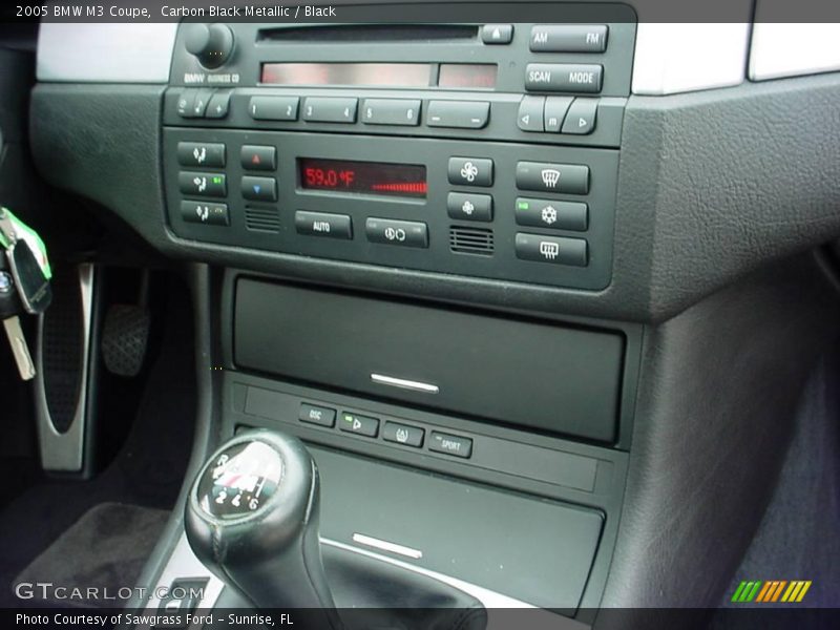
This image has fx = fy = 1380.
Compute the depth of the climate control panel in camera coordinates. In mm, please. 697 millimetres
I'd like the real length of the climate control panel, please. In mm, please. 225 millimetres
